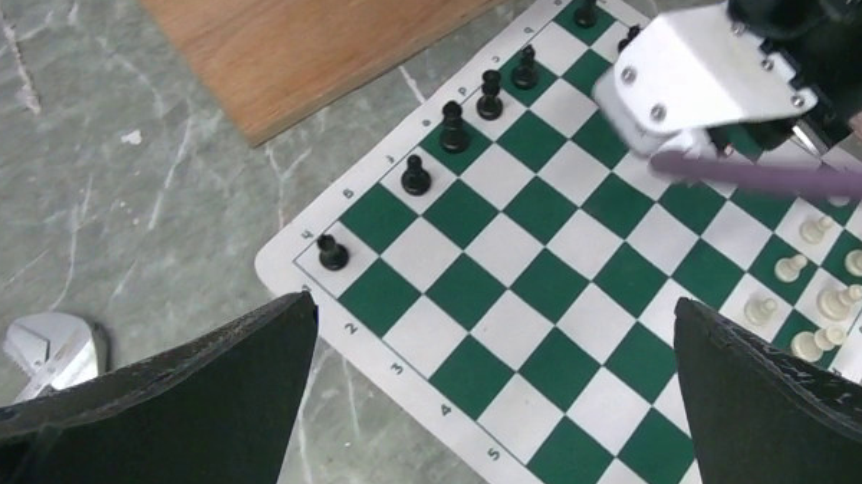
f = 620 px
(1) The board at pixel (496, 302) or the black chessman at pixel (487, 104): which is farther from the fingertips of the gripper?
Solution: the black chessman
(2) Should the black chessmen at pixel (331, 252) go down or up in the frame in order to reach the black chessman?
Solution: up
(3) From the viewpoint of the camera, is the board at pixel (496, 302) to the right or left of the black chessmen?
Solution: right
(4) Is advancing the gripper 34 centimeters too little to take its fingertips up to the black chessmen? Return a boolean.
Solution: false
